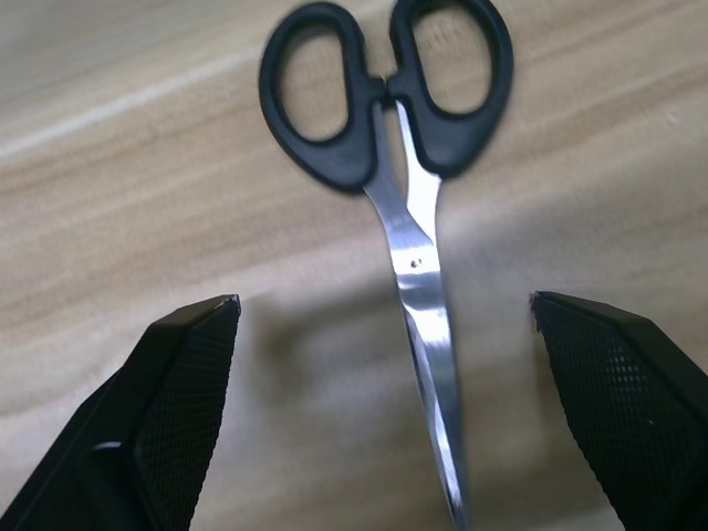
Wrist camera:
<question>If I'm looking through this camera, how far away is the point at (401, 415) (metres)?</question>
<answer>roughly 0.11 m</answer>
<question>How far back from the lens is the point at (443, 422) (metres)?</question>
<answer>roughly 0.11 m</answer>
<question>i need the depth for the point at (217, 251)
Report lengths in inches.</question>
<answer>roughly 5 in</answer>
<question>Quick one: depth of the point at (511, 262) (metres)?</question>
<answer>roughly 0.11 m</answer>
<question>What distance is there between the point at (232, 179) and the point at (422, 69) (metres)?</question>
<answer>roughly 0.06 m</answer>
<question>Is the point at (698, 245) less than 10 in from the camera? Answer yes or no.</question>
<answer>yes</answer>
